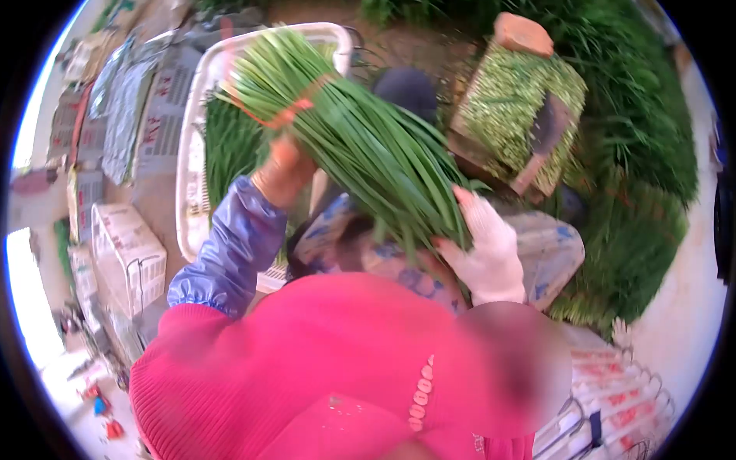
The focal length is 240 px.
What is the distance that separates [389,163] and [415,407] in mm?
213

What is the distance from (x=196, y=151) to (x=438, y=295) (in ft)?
2.391

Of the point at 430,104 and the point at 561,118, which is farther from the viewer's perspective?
the point at 430,104

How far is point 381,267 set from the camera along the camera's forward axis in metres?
0.289

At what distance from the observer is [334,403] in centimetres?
12.3

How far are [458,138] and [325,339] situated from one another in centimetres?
52.3

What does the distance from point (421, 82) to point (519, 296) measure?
0.747m

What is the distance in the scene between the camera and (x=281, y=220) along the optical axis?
0.303 m

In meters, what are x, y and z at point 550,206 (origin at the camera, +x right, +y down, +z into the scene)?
(0.622, -0.077, 0.631)

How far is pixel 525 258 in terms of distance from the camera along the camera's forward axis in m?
0.367

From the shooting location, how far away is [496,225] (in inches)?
9.00

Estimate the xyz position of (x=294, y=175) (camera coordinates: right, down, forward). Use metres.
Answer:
(-0.094, -0.069, 0.289)

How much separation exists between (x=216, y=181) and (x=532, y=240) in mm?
806

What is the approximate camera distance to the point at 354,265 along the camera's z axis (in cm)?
30.3

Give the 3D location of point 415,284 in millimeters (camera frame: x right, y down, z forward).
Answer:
(57, 66, 279)

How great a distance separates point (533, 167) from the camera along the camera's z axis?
44.9 cm

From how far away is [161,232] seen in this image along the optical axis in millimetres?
896

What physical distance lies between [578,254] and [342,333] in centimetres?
45.5

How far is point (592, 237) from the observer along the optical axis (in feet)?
1.992
